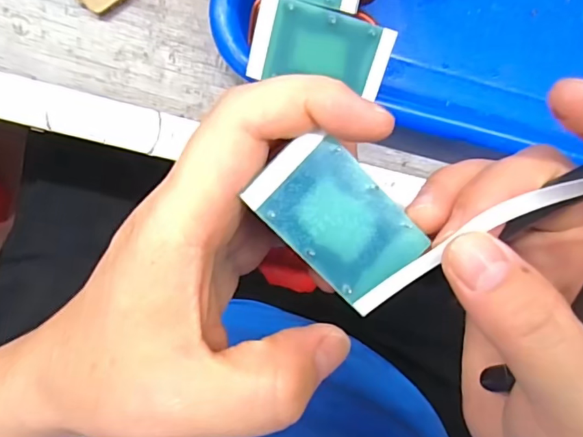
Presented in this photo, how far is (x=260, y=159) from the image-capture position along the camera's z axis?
13.2 cm

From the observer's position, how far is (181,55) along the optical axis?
0.767 ft

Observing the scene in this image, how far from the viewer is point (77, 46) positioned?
0.232m

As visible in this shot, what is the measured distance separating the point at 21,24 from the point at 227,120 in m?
0.158

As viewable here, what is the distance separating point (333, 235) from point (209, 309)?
0.039m

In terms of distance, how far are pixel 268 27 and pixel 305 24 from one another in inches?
0.51

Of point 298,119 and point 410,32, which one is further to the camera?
point 410,32

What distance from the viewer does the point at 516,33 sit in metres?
0.230

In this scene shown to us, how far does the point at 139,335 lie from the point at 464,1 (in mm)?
207

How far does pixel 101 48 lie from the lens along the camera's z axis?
0.233 m

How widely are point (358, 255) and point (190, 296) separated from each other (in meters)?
0.047

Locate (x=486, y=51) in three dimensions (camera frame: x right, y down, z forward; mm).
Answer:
(95, -81, 230)

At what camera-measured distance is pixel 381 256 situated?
0.140m

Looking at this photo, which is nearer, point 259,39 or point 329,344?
point 329,344

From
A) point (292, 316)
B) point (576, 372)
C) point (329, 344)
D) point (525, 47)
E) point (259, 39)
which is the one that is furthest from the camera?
point (292, 316)

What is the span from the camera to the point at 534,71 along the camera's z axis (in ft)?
0.748

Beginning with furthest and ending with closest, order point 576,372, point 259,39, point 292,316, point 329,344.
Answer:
1. point 292,316
2. point 259,39
3. point 329,344
4. point 576,372

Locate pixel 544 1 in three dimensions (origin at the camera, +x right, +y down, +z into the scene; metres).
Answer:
(0.123, -0.106, 0.228)

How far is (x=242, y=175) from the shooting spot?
0.428ft

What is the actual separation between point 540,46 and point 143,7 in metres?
0.187

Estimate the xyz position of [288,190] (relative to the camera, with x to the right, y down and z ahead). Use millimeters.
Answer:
(0, -7, 134)

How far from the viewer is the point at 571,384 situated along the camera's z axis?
109 mm

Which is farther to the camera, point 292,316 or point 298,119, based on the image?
point 292,316
